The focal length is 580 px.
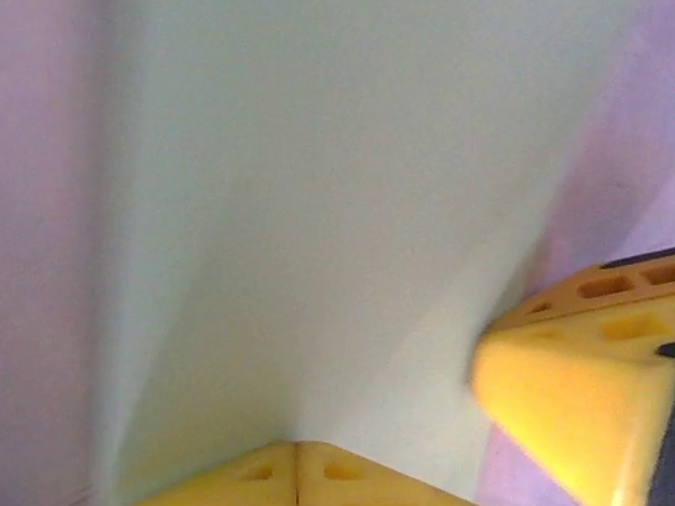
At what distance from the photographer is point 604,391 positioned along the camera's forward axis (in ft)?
0.337

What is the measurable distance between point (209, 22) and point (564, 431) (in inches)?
3.73

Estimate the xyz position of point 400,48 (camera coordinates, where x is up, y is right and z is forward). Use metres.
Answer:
(0.028, 0.009, 0.081)

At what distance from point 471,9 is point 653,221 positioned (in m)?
0.117

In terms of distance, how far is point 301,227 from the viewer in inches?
3.09

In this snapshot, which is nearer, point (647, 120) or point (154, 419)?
point (154, 419)

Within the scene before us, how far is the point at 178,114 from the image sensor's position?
6.1 cm

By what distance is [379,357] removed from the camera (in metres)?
0.101

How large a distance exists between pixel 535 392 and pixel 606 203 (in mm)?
59

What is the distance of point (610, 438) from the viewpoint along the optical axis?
104 millimetres

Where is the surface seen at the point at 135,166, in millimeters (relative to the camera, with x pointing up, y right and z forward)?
(9, -21, 59)

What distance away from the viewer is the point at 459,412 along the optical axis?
0.426ft

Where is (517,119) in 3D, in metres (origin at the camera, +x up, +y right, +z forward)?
(0.024, 0.032, 0.107)

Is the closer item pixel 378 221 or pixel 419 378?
pixel 378 221

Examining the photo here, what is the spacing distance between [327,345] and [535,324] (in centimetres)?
5.2

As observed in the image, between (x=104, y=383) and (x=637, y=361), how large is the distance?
0.084 m

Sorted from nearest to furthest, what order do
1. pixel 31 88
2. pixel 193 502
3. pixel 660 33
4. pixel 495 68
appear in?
pixel 31 88 < pixel 193 502 < pixel 495 68 < pixel 660 33

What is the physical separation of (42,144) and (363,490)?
2.18 inches

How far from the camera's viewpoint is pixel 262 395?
8.4 centimetres

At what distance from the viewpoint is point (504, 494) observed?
16.7cm

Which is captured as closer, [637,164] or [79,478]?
[79,478]

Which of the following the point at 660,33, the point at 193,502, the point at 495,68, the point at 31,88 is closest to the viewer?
the point at 31,88

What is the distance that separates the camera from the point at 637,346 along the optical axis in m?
0.104
